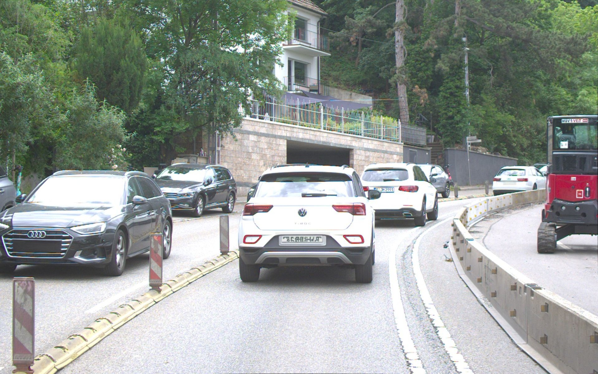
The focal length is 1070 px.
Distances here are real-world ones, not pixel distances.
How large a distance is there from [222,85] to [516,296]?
29.1m

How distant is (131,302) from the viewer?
12138mm

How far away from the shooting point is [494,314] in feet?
37.6

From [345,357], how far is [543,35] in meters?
58.7

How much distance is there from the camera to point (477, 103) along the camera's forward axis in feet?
210

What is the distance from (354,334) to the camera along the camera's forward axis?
32.8 ft

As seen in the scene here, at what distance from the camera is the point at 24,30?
27.5 metres

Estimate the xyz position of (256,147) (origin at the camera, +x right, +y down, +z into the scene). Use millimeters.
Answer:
(-1710, -1500, 44885)

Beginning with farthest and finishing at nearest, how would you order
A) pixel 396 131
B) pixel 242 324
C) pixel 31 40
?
pixel 396 131
pixel 31 40
pixel 242 324

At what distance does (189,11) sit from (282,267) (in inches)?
1100

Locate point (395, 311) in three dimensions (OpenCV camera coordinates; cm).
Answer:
(107, 138, 1156)

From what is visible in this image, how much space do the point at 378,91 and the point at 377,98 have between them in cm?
223

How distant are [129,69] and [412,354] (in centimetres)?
2430

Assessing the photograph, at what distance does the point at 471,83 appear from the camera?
63.2m

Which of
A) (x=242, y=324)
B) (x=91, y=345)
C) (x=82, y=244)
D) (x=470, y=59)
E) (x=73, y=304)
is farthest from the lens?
(x=470, y=59)

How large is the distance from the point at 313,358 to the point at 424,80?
58486mm

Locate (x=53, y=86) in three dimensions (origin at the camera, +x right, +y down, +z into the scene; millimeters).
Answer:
(-5703, -2248, 24980)

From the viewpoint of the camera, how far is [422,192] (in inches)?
1046

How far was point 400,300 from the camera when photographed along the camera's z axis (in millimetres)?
12527

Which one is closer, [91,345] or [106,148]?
[91,345]

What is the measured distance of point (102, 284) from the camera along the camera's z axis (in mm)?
14033

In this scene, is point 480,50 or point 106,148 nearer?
point 106,148

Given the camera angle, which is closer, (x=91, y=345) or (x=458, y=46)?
(x=91, y=345)
